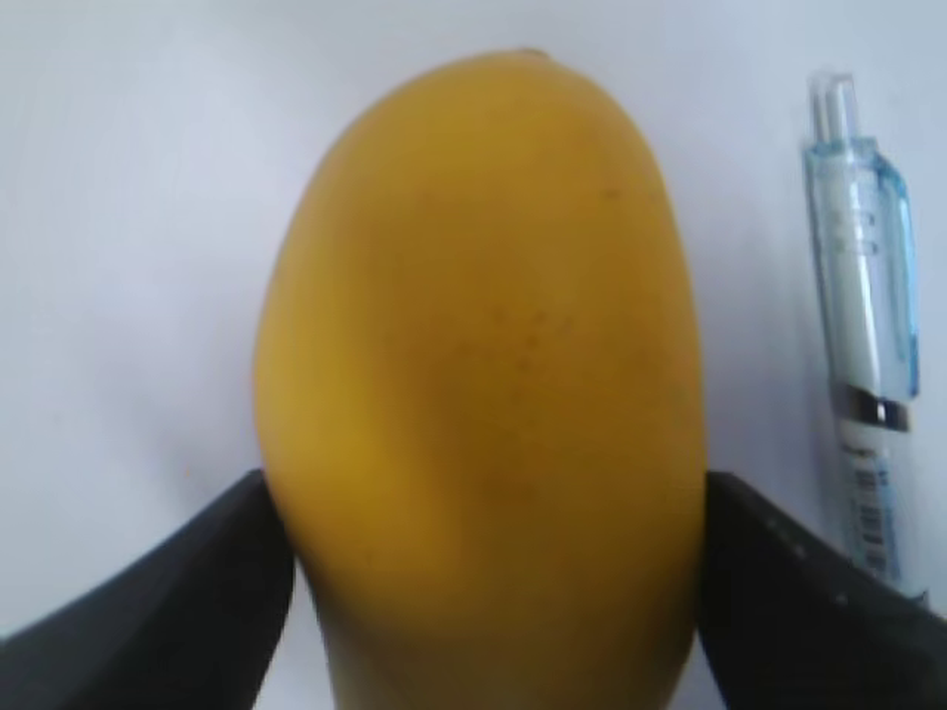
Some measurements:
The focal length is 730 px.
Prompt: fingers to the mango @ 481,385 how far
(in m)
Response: About 0.049 m.

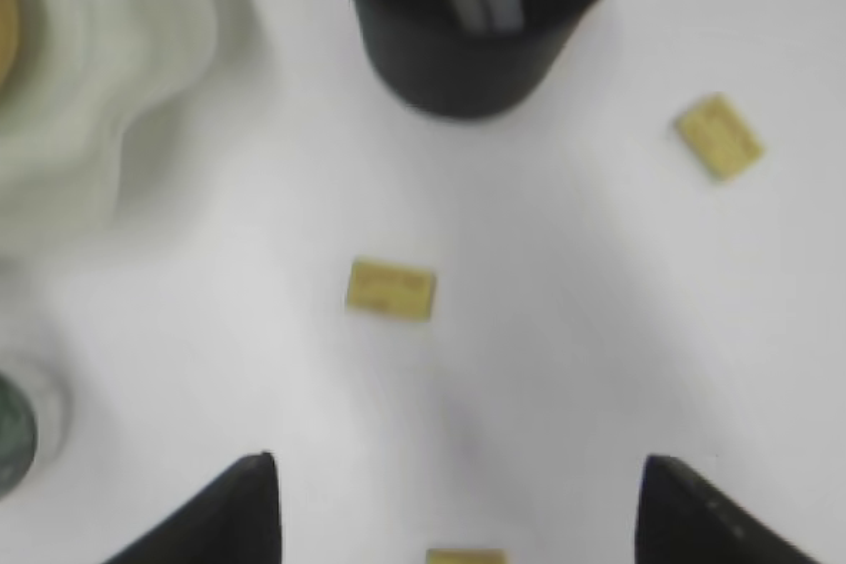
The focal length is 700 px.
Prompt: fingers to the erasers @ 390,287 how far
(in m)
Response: About 0.159 m.

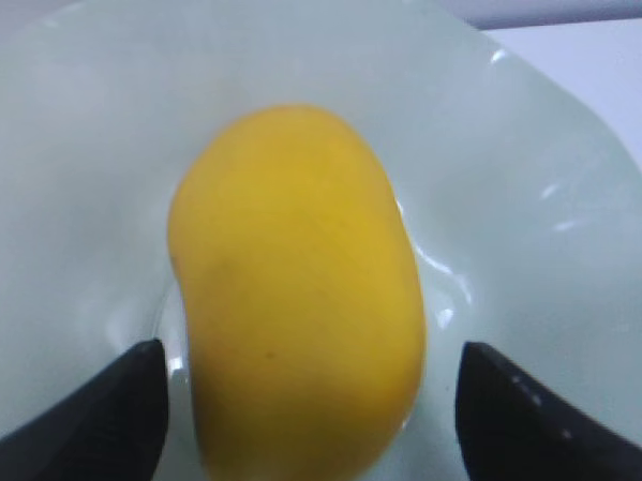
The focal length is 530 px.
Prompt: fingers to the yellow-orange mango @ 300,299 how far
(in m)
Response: About 0.023 m.

